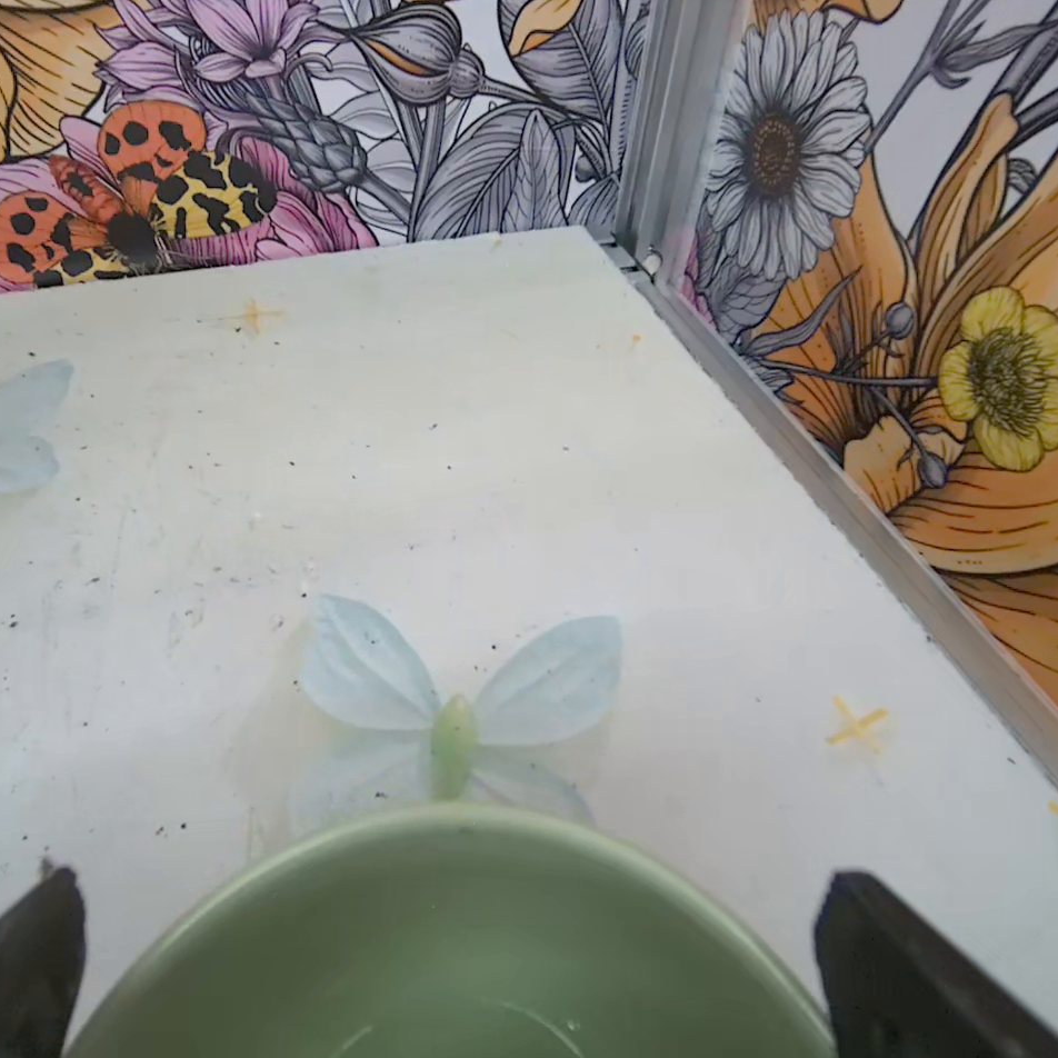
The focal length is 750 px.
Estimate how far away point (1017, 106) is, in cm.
26.8
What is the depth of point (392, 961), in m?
0.110
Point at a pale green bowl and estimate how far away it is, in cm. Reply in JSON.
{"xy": [255, 1016], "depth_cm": 10.3}
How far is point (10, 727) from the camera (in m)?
0.220
